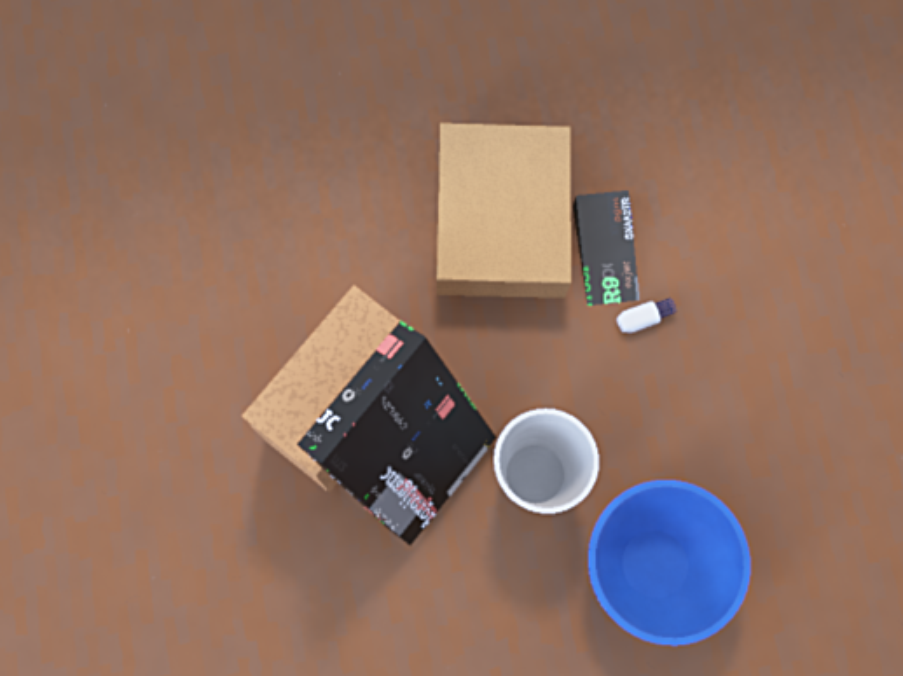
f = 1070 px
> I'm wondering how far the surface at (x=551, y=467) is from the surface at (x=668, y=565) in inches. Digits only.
4.4
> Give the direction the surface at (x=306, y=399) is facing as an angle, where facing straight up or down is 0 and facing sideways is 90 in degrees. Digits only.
0
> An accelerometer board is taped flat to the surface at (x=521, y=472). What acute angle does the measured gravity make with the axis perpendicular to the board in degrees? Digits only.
0
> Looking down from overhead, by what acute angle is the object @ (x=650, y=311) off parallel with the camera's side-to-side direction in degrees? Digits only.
21
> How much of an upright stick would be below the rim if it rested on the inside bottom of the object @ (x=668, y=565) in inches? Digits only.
1.9
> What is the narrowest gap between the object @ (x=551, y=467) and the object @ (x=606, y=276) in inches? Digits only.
4.5
